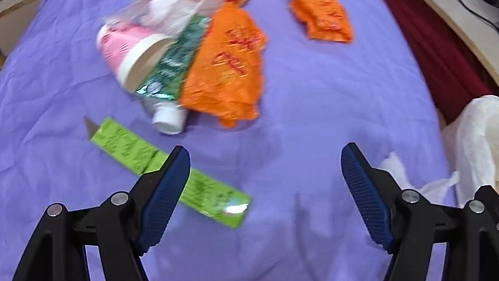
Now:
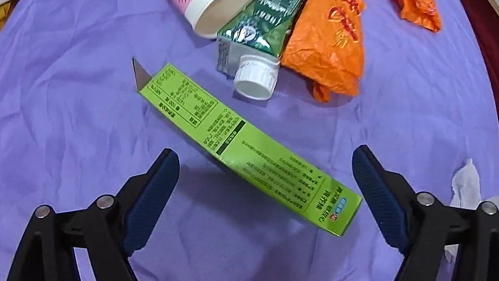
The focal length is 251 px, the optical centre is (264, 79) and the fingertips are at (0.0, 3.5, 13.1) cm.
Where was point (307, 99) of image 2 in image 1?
[217, 128]
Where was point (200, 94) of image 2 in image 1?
[129, 135]
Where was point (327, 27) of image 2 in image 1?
[213, 70]
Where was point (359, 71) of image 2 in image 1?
[250, 98]
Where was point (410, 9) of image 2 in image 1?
[315, 29]
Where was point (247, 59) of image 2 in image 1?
[158, 106]
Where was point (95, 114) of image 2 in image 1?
[67, 159]
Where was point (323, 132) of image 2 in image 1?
[230, 151]
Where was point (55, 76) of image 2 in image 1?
[36, 135]
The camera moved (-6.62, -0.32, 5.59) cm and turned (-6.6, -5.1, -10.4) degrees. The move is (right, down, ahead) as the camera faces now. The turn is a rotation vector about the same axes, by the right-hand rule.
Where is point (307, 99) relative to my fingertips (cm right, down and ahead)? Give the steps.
In image 1: (217, 128)
Lens distortion: small
Without the rotation = (217, 128) rotated by (6.6, 5.1, 10.4) degrees = (235, 91)
Disparity in x = 235 - 307 = -72 px
Pixels from centre = 235 - 264 = -29 px
Depth = (focal length * move right - pixels from centre * move ahead) / disparity = (251 * (-6.62) - (-29) * 5.59) / (-72) = (-1661.62 - (-162.11)) / (-72) = -1499.51 / (-72) = 20.8 cm
Right of the camera = (x - centre x) * depth / focal length = (307 - 264) * 20.8 / 251 = 3.6 cm
Down from the camera = (y - centre y) * depth / focal length = (99 - 79) * 20.8 / 251 = 1.7 cm
Offset = (right, down, depth) - fingertips = (3.6, 1.7, 20.8) - (0.0, 3.5, 13.1) = (3.6, -1.8, 7.7) cm
Is that point where the fingertips would close? no
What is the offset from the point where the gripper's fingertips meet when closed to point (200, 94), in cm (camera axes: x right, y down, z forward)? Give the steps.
In image 1: (129, 135)
Lens distortion: too large to triangulate
Depth ≈ 14.6 cm
Right of the camera = (x - centre x) * depth / focal length = (200 - 264) * 14.6 / 251 = -3.7 cm
Down from the camera = (y - centre y) * depth / focal length = (94 - 79) * 14.6 / 251 = 0.9 cm
Offset = (right, down, depth) - fingertips = (-3.7, 0.9, 14.6) - (0.0, 3.5, 13.1) = (-3.7, -2.6, 1.5) cm
Is that point where the fingertips would close? no
